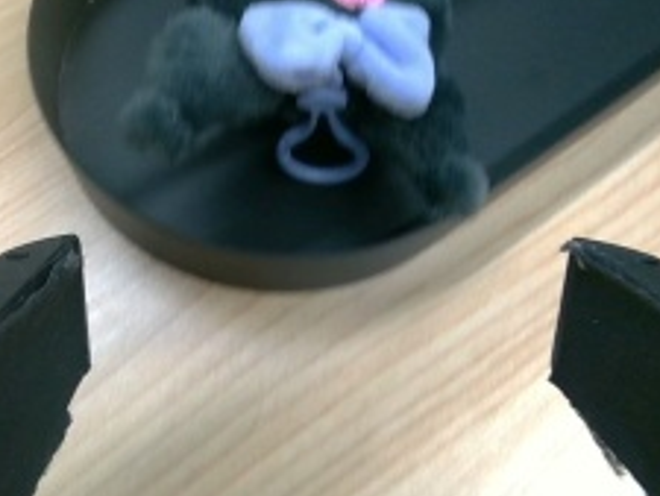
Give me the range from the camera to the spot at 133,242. about 18.8 centimeters
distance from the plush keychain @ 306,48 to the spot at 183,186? about 7.1 centimeters
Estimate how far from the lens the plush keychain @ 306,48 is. about 14.5 centimeters
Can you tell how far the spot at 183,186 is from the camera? about 19.6 centimeters
